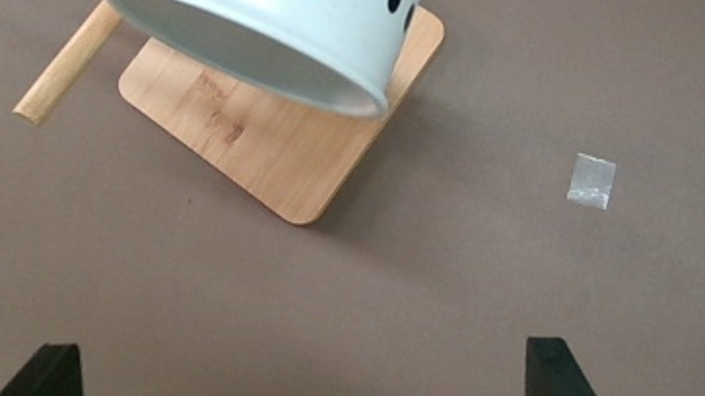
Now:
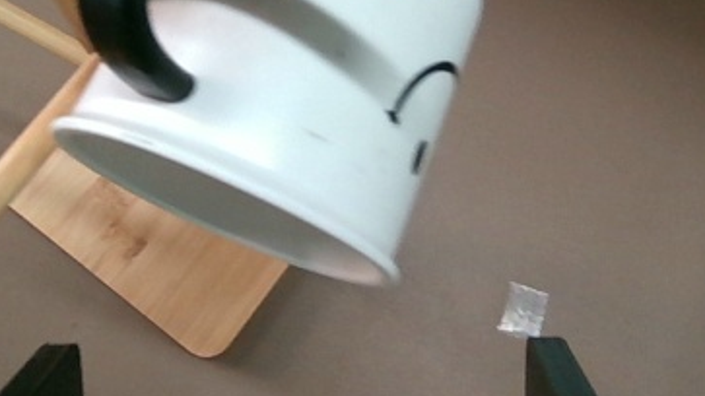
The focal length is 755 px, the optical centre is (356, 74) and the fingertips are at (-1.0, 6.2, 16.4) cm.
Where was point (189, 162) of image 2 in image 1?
[196, 3]
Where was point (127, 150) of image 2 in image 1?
out of view
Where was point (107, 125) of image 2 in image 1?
out of view
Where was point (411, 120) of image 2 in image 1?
out of view
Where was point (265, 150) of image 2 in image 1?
out of view
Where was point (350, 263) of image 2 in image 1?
[358, 97]
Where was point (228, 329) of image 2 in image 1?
[317, 199]
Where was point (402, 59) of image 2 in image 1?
out of view
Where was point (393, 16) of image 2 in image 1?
out of view
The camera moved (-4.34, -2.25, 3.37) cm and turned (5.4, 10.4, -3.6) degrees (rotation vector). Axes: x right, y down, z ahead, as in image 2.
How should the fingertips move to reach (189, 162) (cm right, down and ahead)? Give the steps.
In image 1: (196, 3)
Lens distortion: small
With the camera's turn undone = (196, 3) rotated by (-5.4, -10.4, 3.6) degrees = (50, 58)
Shift in x = 50 - 189 = -139 px
Pixels from centre = 50 - 356 = -306 px
Depth = (focal length * move right - pixels from centre * move ahead) / shift = (755 * (-4.34) - (-306) * 3.37) / (-139) = (-3276.7 - (-1031.22)) / (-139) = -2245.48 / (-139) = 16.2 cm
Right of the camera = (x - centre x) * depth / focal length = (189 - 356) * 16.2 / 755 = -3.6 cm
Down from the camera = (y - centre y) * depth / focal length = (162 - 74) * 16.2 / 755 = 1.9 cm
Offset = (right, down, depth) - fingertips = (-3.6, 1.9, 16.2) - (-1.0, 6.2, 16.4) = (-2.6, -4.3, -0.2) cm
Between the fingers? no
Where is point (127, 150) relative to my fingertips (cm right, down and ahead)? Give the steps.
In image 1: out of view, so can't triangulate
Estimated depth ≈ 17.0 cm
Right of the camera = (x - centre x) * depth / focal length = (127 - 356) * 17.0 / 755 = -5.2 cm
Down from the camera = (y - centre y) * depth / focal length = (150 - 74) * 17.0 / 755 = 1.7 cm
Offset = (right, down, depth) - fingertips = (-5.2, 1.7, 17.0) - (-1.0, 6.2, 16.4) = (-4.2, -4.5, 0.6) cm
Between the fingers? no
